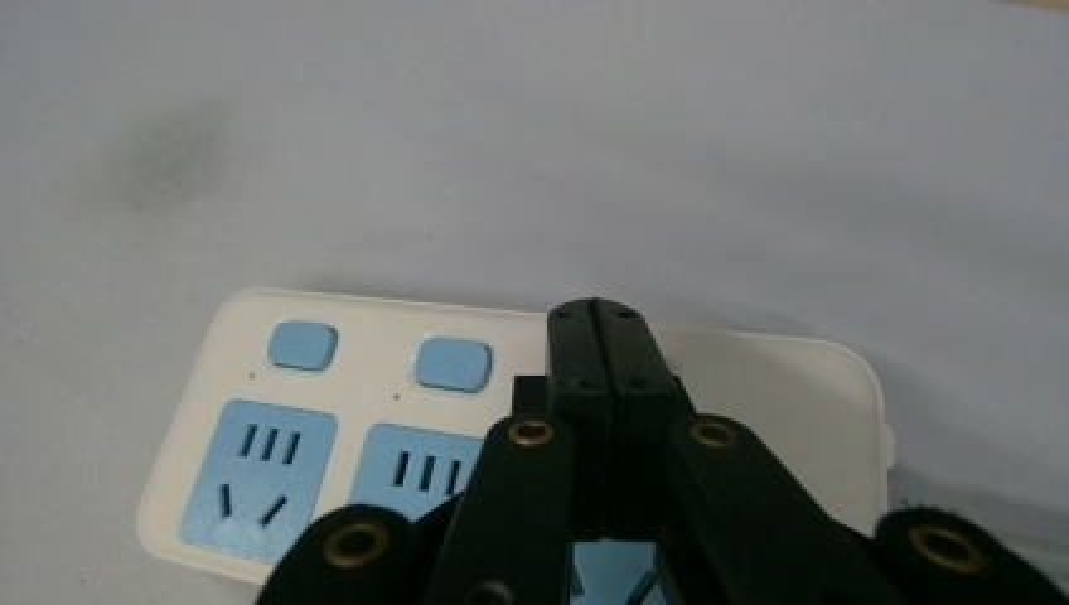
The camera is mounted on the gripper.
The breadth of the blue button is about 1.2 cm.
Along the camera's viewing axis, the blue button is 12.9 cm out.
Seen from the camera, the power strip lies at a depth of 13.2 cm.
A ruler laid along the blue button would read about 1.8 cm.
